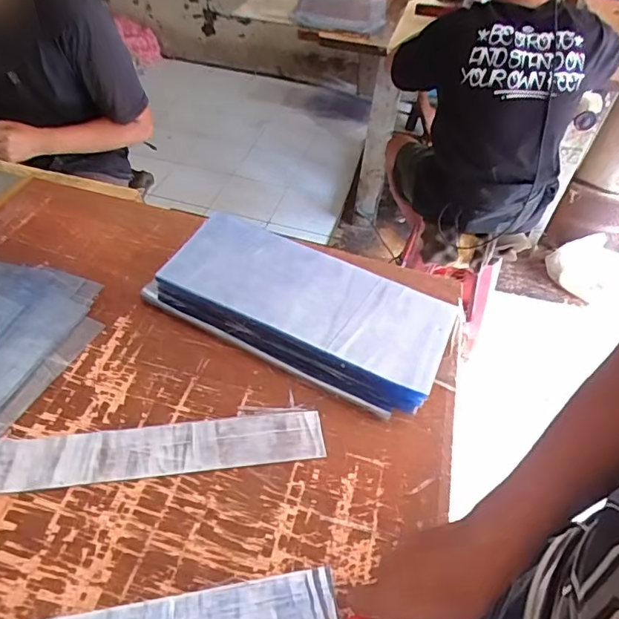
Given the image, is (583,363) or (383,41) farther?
(583,363)

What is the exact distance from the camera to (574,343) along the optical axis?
2.209 m

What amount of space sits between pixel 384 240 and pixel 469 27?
1.239m

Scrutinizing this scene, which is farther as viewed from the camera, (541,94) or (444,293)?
(541,94)

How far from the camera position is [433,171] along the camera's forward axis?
1.335 m

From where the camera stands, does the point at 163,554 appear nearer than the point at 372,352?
Yes

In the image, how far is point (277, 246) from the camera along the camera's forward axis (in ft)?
2.360

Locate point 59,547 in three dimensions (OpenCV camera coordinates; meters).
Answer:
(-0.246, 0.234, 0.497)

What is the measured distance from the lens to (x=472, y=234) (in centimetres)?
137.4

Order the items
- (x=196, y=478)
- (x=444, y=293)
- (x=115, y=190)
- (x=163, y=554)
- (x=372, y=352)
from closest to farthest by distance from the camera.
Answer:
1. (x=163, y=554)
2. (x=196, y=478)
3. (x=372, y=352)
4. (x=444, y=293)
5. (x=115, y=190)

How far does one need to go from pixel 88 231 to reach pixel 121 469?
433mm

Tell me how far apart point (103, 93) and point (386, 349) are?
3.574 ft

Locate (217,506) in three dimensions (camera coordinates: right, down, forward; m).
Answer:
(-0.099, 0.210, 0.542)

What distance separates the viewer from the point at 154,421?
1.960 ft

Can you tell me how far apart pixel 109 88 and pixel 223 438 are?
1075 mm

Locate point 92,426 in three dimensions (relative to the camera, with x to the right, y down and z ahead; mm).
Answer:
(-253, 136, 586)

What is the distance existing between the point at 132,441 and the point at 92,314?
0.215 meters

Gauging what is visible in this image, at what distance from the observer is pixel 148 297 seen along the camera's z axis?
710 millimetres

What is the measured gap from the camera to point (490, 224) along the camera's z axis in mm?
1346

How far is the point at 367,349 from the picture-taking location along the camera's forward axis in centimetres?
62.4

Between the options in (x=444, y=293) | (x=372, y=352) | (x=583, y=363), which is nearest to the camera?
(x=372, y=352)

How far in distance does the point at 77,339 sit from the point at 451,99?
0.991 meters

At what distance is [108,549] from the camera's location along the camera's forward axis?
501 mm
